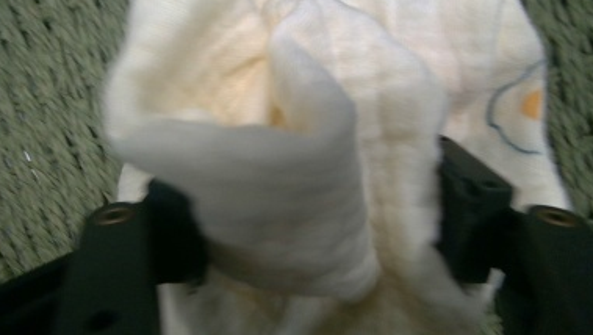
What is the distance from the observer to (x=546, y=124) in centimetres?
9.5

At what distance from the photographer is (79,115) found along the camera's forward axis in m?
0.123

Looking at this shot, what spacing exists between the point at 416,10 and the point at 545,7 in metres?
0.043

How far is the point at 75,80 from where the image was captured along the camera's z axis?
0.395 feet

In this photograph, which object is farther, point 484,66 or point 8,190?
point 8,190

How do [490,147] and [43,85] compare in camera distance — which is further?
[43,85]

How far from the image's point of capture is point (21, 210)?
0.130 meters

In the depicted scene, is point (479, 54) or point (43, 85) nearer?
point (479, 54)

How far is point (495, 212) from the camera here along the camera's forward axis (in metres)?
0.074

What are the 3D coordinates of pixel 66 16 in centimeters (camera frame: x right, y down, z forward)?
(-8.1, -5.3, 11.7)

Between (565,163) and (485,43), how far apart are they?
4.7 cm

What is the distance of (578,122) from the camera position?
0.341ft

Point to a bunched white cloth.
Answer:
[305,169]

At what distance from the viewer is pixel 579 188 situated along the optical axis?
10.7cm

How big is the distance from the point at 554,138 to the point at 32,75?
0.176 m

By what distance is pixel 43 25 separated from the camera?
0.387 feet

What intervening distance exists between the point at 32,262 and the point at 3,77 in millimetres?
72

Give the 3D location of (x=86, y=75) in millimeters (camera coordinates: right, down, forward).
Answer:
(-76, -33, 121)
